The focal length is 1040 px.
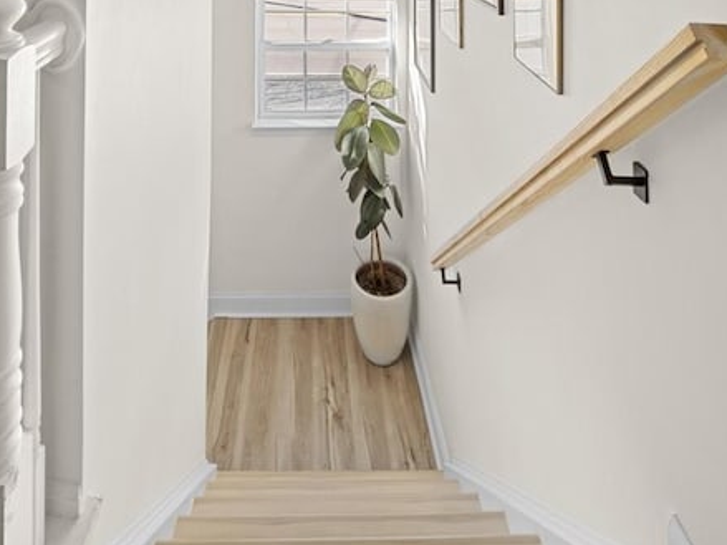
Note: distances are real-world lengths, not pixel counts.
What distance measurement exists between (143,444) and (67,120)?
93 cm

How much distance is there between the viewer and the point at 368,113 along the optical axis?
5704 millimetres

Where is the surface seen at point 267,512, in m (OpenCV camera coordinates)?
(-0.27, 0.68, 2.96)

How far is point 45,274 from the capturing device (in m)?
1.99

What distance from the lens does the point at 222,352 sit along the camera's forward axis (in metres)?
5.74

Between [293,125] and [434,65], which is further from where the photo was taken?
[293,125]

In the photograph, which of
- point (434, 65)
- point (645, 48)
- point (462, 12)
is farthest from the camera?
point (434, 65)

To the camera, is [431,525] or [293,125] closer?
[431,525]

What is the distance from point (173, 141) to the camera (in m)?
2.78

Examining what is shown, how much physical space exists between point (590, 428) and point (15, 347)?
46.3 inches

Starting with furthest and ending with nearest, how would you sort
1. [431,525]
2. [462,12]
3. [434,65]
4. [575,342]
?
[434,65] > [462,12] > [431,525] > [575,342]

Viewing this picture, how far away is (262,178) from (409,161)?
927 millimetres

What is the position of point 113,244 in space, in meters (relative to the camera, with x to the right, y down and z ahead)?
(-0.54, -0.06, 2.23)

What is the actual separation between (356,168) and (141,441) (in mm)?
3282

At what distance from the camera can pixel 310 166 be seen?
20.5ft

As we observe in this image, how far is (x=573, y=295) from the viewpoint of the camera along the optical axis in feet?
7.37

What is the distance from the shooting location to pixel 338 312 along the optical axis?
641cm

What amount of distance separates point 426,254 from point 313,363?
3.14ft

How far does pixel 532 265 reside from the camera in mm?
2624

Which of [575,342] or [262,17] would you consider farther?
[262,17]

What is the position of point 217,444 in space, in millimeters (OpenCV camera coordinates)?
(-644, 760, 4605)

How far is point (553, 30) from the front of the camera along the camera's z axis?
2.31m

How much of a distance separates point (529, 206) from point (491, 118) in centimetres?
90
